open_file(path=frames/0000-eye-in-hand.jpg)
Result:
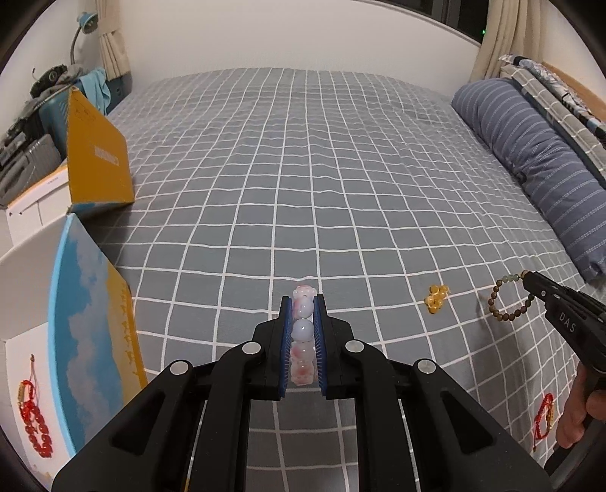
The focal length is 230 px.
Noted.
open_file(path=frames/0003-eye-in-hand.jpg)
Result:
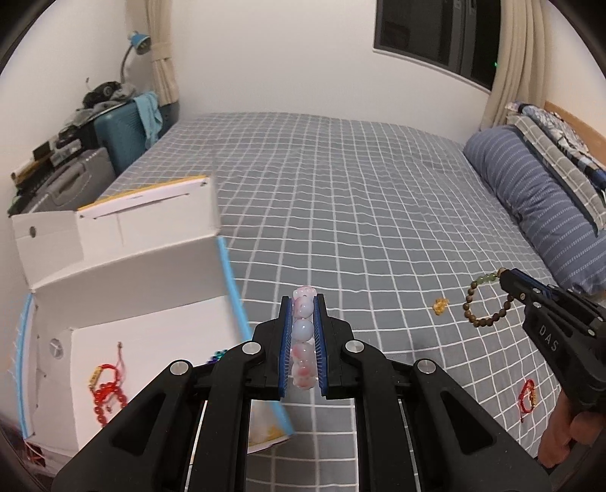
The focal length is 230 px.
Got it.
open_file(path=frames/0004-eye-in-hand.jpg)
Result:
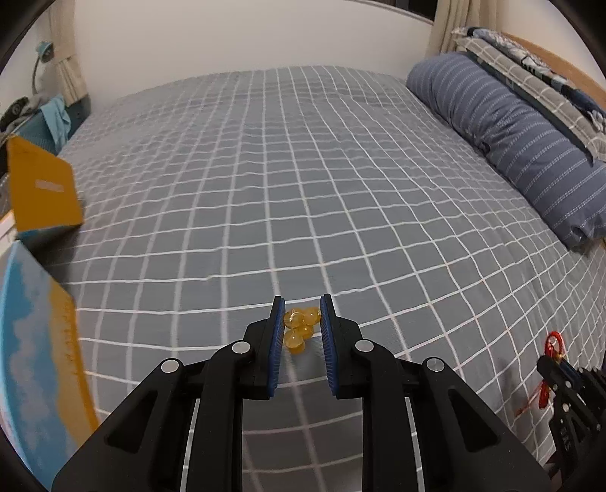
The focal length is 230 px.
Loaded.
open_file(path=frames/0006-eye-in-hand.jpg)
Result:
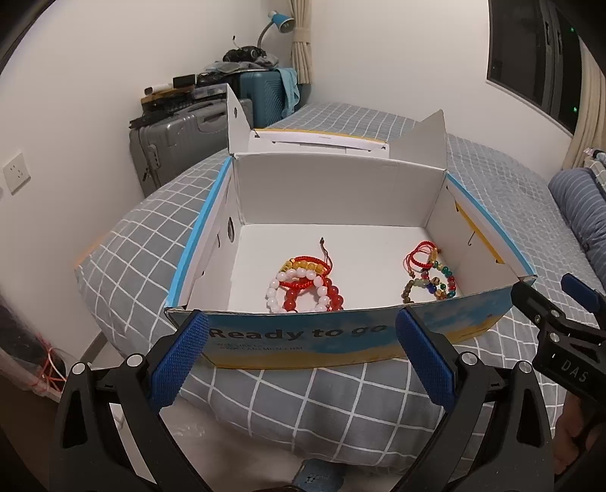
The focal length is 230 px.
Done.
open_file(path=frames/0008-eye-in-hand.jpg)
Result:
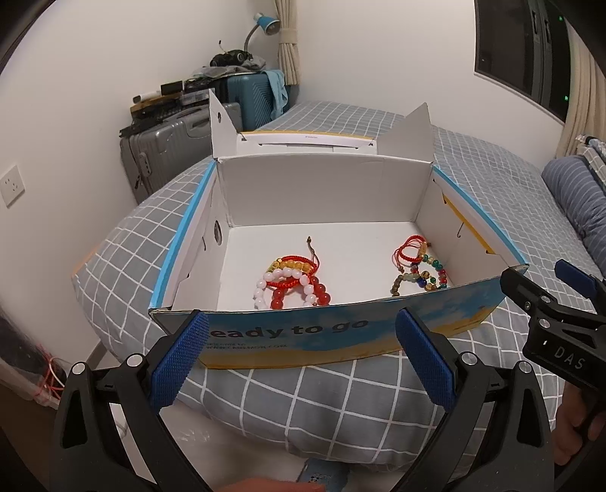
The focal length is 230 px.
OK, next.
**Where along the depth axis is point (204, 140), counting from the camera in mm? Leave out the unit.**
670

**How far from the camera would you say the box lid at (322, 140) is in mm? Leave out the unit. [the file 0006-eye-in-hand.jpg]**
499

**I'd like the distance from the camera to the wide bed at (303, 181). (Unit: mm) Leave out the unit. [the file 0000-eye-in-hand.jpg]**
341

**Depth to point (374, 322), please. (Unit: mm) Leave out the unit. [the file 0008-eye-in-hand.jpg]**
153

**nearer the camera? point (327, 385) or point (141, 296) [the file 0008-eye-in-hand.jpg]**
point (327, 385)

